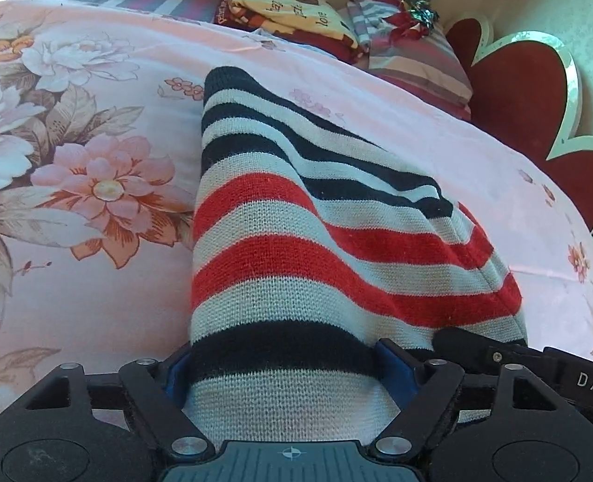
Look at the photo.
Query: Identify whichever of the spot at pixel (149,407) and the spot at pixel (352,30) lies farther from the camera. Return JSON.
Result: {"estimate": "spot at pixel (352,30)"}
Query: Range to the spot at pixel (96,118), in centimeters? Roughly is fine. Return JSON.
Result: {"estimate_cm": 20}
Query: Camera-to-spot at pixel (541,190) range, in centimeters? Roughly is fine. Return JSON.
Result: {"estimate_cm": 48}
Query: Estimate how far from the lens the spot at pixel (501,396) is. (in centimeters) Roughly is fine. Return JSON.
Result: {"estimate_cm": 7}
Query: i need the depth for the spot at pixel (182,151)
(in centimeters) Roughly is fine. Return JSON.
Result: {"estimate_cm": 21}
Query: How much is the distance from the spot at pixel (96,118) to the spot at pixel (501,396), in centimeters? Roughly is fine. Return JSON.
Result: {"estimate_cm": 26}
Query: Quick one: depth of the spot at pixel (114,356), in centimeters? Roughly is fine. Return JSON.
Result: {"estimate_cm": 12}
